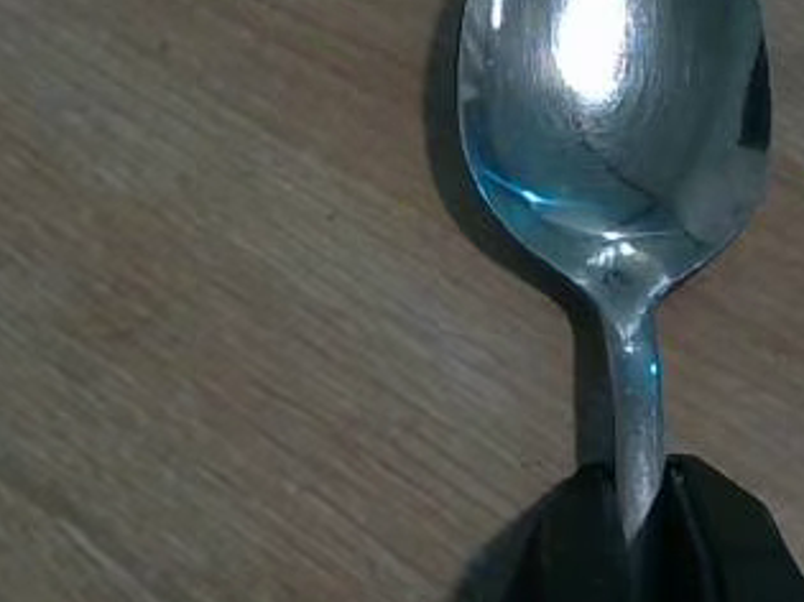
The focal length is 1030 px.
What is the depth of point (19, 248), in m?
0.108
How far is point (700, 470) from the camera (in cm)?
9.8
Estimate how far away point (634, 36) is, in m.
0.110
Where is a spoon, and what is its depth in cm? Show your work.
Position in the image: (613, 80)
Edges: (479, 185), (763, 153)
Size in the image = sqrt((763 - 479)^2 + (185 - 153)^2) = 286 px
Actual size ≈ 3.1 cm
Depth = focal length * actual size / size in the image = 1030 * 3.1 / 286 = 11.2 cm
